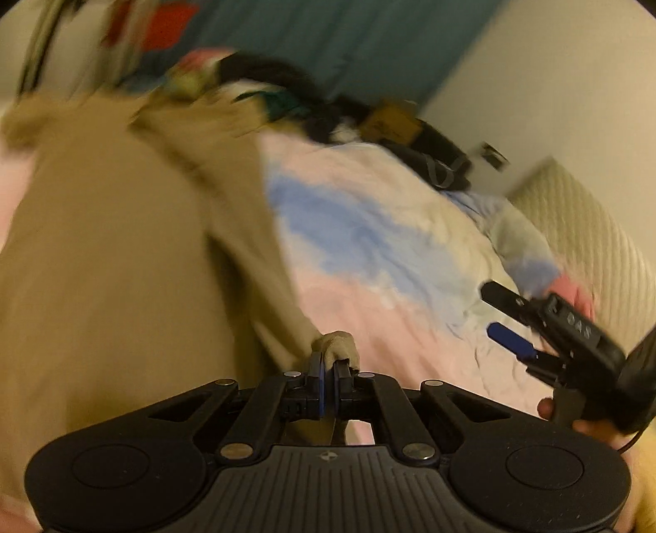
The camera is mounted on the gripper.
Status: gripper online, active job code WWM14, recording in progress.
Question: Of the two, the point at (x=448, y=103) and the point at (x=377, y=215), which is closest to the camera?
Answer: point at (x=377, y=215)

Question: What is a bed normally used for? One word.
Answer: Sleeping

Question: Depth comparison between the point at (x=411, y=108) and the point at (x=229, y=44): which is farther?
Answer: point at (x=411, y=108)

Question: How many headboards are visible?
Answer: There is one headboard.

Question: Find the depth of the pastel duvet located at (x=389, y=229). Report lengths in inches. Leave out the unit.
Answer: 22.9

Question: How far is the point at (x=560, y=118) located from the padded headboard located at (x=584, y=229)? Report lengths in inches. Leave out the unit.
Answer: 24.9

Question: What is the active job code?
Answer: The active job code is WWM14.

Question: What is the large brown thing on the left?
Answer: It is a piece of brown clothing or cloth.

